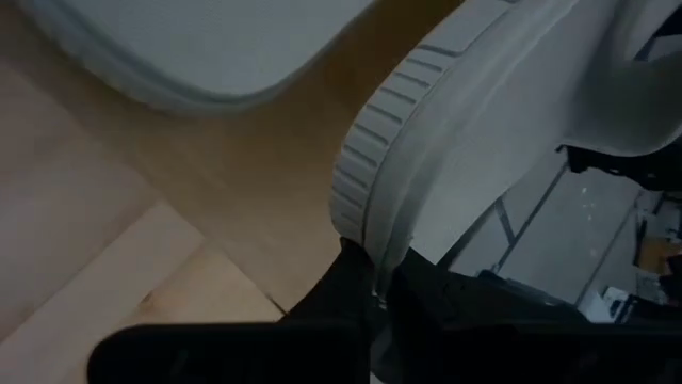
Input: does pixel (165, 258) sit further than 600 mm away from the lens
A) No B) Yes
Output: A) No
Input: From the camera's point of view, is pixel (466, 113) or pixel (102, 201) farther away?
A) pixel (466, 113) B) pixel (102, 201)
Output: B) pixel (102, 201)
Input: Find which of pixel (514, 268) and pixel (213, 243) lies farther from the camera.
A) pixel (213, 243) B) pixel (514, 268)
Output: B) pixel (514, 268)
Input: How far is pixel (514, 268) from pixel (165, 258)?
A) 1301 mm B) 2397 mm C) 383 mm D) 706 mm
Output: B) 2397 mm
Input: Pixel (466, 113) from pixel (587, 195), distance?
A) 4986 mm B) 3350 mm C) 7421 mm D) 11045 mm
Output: B) 3350 mm
